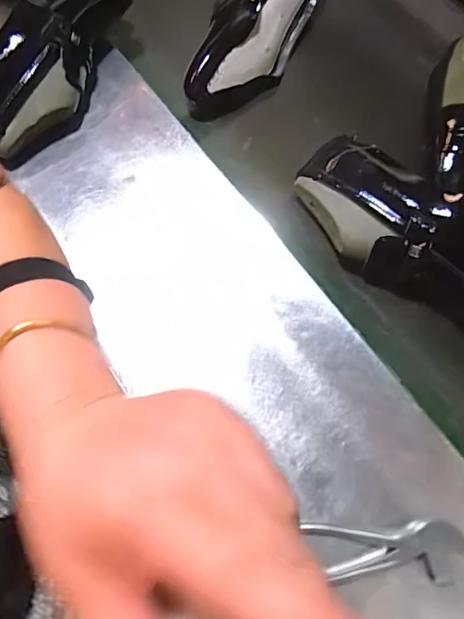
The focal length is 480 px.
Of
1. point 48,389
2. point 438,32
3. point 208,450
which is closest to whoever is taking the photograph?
point 208,450

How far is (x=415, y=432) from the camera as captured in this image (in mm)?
472

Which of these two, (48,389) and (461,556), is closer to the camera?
(48,389)

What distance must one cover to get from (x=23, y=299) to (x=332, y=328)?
12.41 inches

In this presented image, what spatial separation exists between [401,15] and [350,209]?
40.3cm

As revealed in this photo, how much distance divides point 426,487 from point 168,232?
1.156 ft

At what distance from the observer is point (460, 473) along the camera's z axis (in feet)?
1.524

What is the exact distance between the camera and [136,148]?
0.545 meters

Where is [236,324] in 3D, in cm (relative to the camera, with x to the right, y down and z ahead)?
(0.3, 1.4, 50.6)

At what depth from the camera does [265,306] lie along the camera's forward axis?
510mm

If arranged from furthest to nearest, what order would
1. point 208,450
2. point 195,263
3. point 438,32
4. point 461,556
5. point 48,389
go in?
point 438,32, point 195,263, point 461,556, point 48,389, point 208,450

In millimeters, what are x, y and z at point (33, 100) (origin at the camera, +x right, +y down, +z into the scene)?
(-219, -231, 497)

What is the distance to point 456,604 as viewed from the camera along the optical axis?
437mm

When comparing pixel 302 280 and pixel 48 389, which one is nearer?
pixel 48 389

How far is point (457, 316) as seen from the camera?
53.3cm

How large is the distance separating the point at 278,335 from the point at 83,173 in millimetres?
285

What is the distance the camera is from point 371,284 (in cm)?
55.2

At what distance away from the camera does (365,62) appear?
0.767m

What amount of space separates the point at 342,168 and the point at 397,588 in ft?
1.308

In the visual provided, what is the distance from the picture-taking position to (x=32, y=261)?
0.292m

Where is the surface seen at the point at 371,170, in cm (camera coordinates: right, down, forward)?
(15.1, -15.2, 52.4)

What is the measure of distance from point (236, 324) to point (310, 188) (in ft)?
0.597

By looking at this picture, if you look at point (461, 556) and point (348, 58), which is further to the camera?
point (348, 58)
